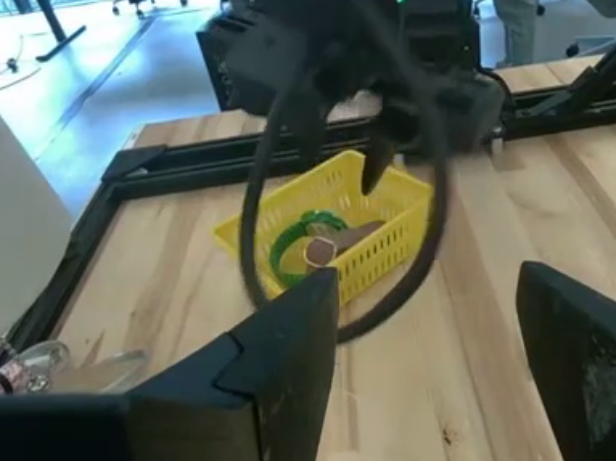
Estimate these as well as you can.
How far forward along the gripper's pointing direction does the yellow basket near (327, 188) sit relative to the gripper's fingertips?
35.6 centimetres
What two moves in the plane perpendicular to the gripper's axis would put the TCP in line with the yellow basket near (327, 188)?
left by 6.6 centimetres and down by 10.3 centimetres
